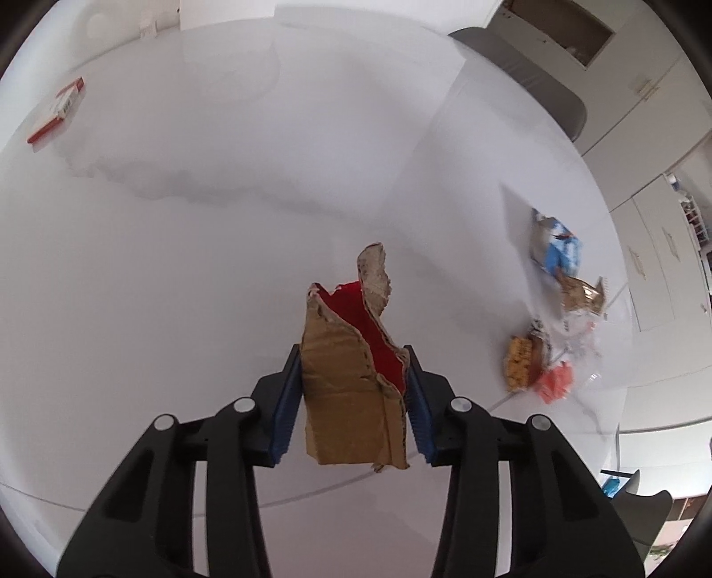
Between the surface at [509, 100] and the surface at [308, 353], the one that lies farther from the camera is the surface at [509, 100].
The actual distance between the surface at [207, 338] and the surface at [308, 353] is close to 8.1 cm.
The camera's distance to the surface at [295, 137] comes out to 20.6 cm.
